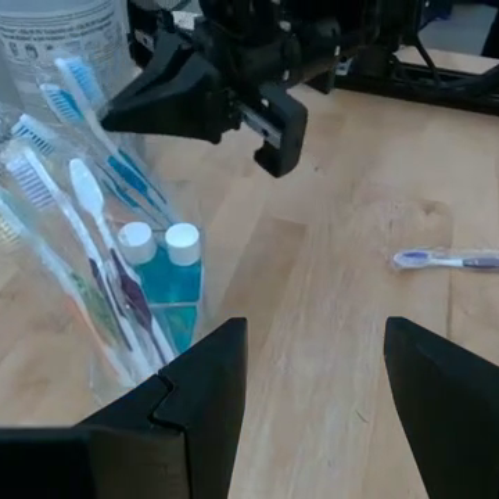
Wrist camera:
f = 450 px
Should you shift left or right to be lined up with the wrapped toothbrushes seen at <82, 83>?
Left, no doubt.
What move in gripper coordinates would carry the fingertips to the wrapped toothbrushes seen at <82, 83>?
The gripper should go 0.136 m left, 0.060 m up and 0.217 m forward.
